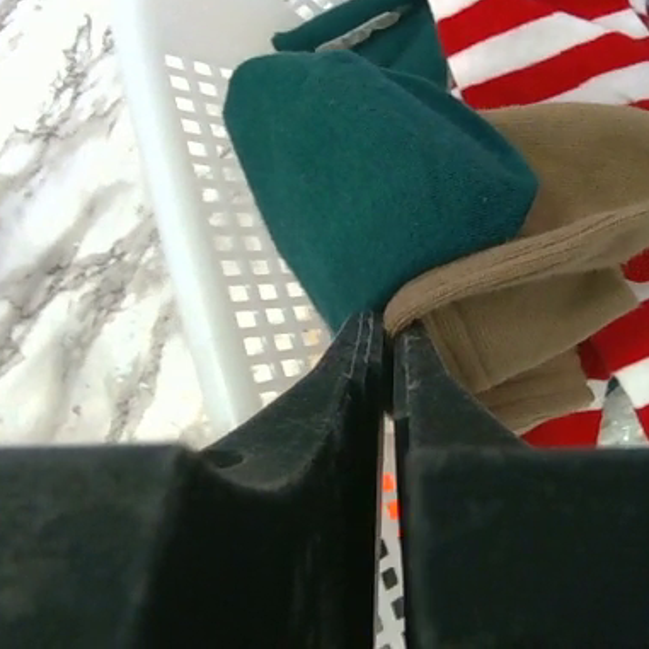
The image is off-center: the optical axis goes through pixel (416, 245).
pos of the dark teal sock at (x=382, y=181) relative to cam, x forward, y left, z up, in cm (15.0, 0.7, 1.4)
